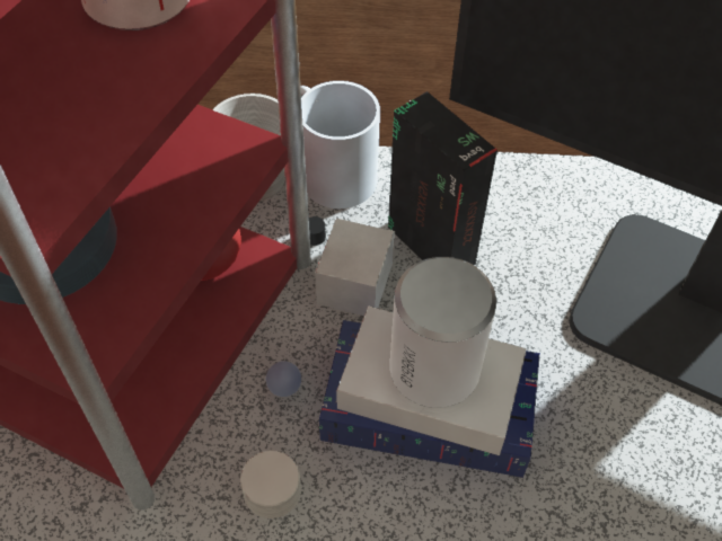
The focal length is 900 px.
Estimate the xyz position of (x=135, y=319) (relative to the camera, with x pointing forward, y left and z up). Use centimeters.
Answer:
(65.2, 16.2, -3.5)

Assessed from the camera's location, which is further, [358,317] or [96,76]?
[358,317]

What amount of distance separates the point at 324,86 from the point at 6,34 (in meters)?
0.359

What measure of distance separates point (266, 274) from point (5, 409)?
0.261m

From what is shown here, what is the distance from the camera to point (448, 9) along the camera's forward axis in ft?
3.987

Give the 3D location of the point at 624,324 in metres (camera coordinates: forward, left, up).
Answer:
(0.846, -0.247, -0.050)

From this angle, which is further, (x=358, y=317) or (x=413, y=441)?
(x=358, y=317)

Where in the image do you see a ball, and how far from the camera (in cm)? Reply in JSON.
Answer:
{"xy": [283, 379], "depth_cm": 78.6}

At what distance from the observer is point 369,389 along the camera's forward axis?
73.0cm

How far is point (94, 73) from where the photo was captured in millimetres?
576

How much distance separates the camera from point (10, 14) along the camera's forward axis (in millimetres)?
609

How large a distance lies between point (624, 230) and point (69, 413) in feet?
1.830

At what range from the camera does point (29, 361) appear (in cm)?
63.1

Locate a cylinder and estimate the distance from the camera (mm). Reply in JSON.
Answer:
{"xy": [271, 484], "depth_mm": 732}

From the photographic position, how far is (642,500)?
2.481ft

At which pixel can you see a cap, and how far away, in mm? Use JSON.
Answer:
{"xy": [317, 230], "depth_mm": 895}

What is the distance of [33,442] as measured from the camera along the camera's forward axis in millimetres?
782

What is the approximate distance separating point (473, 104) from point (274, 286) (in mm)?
250

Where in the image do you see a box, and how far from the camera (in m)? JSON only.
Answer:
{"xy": [354, 266], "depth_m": 0.827}

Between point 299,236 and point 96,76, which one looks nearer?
point 96,76

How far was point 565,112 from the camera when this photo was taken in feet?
2.486
